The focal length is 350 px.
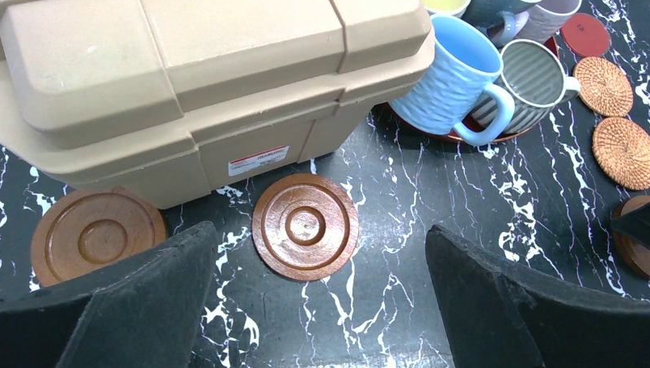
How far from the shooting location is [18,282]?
11.76 inches

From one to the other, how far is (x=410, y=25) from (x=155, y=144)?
0.148 m

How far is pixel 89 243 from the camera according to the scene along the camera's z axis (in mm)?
314

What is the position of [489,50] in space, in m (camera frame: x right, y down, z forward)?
(0.173, -0.140, 0.365)

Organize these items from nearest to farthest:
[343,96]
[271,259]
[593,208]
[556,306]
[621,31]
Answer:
[556,306] < [343,96] < [271,259] < [593,208] < [621,31]

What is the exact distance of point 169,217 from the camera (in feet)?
1.114

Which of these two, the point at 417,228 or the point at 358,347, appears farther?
the point at 417,228

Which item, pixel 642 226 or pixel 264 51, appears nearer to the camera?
pixel 264 51

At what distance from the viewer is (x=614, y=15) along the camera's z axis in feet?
1.838

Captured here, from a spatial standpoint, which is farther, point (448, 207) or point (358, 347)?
point (448, 207)

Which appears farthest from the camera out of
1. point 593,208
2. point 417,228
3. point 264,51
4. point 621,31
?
point 621,31

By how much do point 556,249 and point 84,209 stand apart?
1.681 feet

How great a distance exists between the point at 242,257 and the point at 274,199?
0.213ft

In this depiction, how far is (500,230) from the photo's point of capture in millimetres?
408

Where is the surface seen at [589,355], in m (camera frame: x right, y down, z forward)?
(0.045, 0.029, 0.058)

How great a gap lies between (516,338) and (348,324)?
0.937 ft

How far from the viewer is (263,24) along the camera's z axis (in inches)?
6.64

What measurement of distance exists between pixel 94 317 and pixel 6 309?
0.060 feet

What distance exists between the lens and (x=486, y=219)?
0.408m

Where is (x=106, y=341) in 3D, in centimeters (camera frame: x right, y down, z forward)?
(-4.7, 3.4, 7.5)

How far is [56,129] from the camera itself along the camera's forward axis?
14.5 centimetres

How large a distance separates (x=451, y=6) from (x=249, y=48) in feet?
0.998

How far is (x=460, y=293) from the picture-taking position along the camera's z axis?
0.362ft
